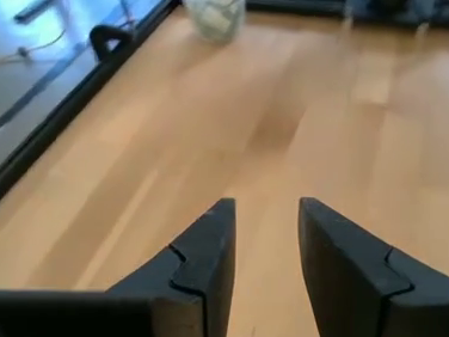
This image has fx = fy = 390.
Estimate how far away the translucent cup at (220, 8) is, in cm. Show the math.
Real span ≈ 9.2 cm
Endpoints: (185, 6), (245, 10)
Apparent span = √((245 - 185)² + (10 - 6)²) = 60 px
Depth = focal length × real span / apparent span = 390 × 9.2 / 60 = 59.8 cm
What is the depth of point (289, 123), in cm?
47.4
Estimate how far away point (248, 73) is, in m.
0.552
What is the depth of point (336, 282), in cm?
7.7
